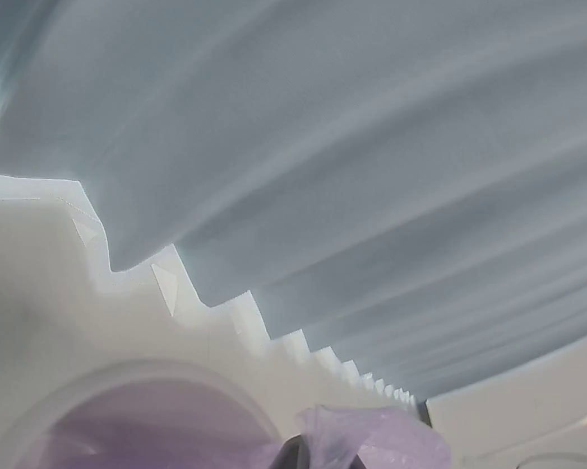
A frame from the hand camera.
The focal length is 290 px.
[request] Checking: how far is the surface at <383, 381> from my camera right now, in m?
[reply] The depth is 1.242 metres.
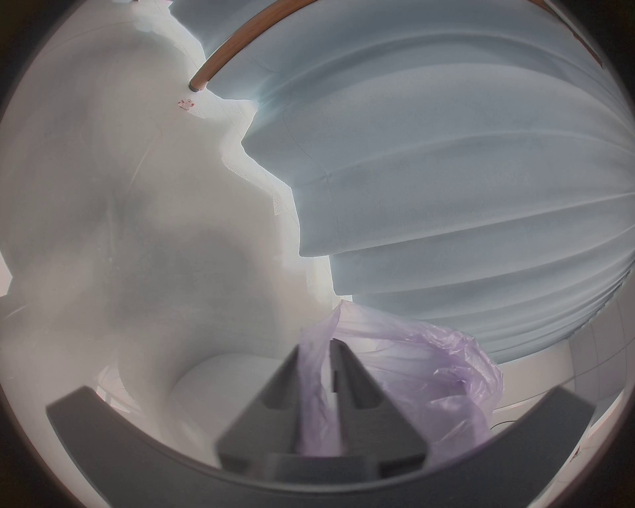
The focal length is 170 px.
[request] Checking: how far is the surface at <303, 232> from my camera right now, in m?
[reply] The depth is 0.338 metres.
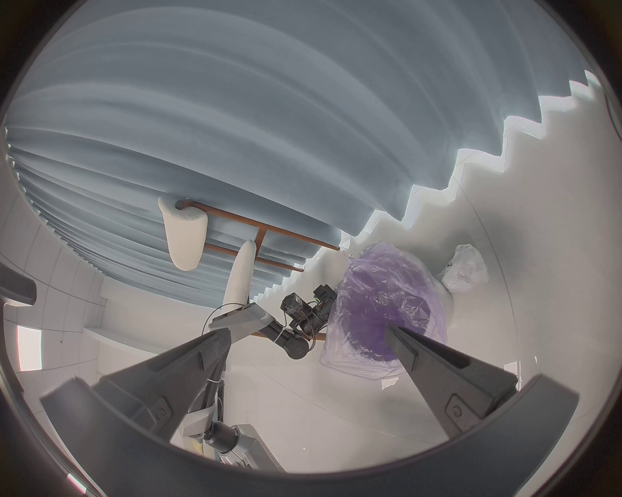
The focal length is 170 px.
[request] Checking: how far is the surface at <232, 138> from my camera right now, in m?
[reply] The depth is 0.383 metres.
